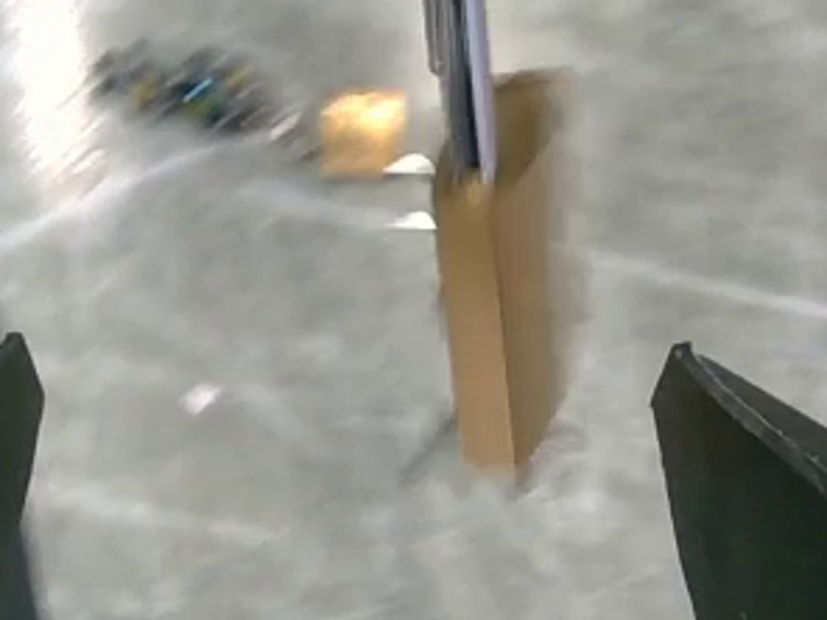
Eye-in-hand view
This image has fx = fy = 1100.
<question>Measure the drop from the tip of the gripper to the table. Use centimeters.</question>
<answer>26.7cm</answer>
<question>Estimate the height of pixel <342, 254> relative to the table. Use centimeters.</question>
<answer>0.0cm</answer>
